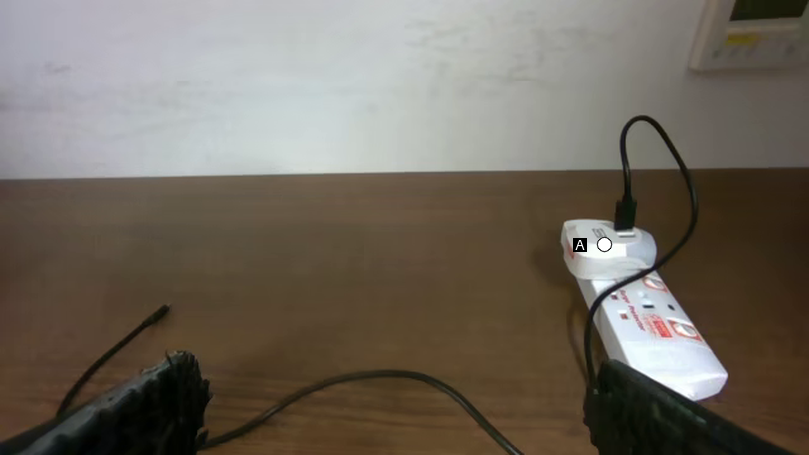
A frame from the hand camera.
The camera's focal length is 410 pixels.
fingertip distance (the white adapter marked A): 0.301 metres
